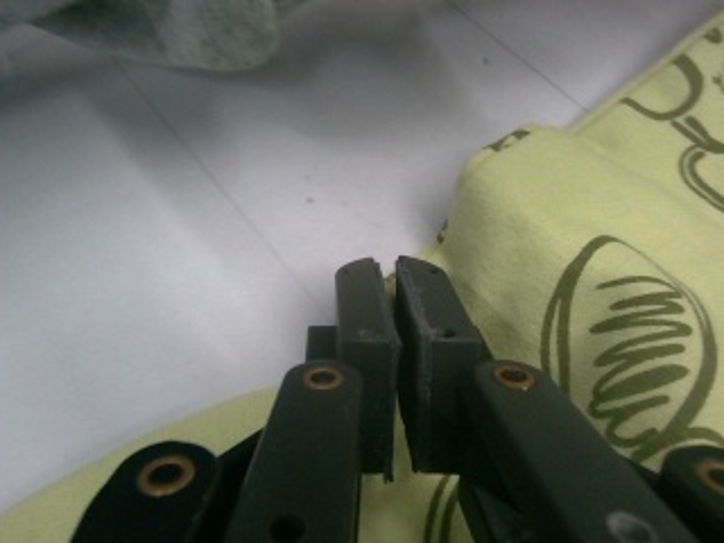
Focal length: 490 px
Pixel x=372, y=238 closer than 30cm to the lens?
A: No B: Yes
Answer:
B
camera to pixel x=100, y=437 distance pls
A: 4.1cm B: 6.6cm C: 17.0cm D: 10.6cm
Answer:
D
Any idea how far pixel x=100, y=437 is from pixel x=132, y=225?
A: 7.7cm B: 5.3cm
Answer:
B
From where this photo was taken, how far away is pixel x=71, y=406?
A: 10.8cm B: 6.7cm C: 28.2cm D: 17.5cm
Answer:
A
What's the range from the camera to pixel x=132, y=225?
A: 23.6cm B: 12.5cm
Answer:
B
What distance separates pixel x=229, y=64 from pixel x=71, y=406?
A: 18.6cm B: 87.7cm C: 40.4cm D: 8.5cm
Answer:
D
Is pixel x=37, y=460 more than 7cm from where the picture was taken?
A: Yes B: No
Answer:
A
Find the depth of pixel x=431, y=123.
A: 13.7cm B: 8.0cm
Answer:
A
